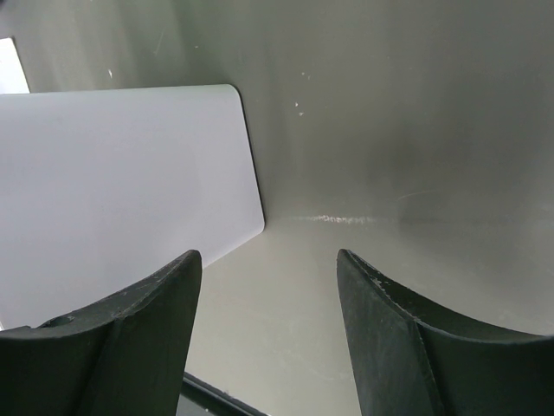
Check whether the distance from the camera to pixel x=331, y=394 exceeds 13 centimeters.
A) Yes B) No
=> A
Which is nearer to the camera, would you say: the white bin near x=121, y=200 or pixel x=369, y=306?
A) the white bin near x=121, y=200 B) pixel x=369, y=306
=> B
